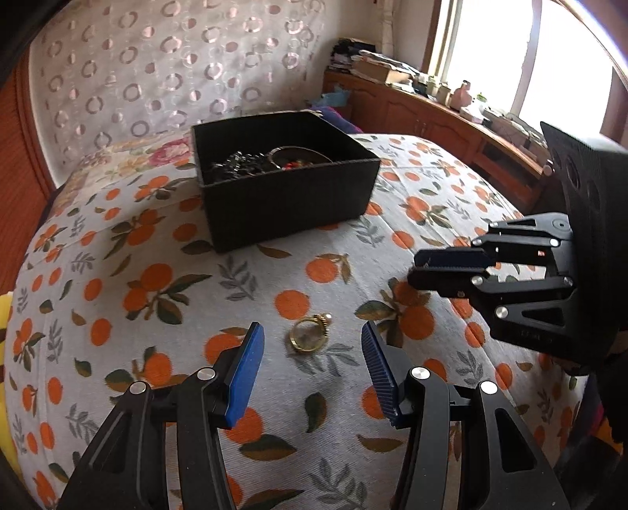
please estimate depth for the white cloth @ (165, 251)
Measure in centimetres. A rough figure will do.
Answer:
Approximately 16 cm.
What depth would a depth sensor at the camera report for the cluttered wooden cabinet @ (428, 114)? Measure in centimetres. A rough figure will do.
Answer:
110 cm.
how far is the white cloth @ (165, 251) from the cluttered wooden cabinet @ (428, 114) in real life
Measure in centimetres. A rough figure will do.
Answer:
Somewhere around 151 cm.
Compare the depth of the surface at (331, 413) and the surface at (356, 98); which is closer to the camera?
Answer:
The surface at (331, 413) is nearer the lens.
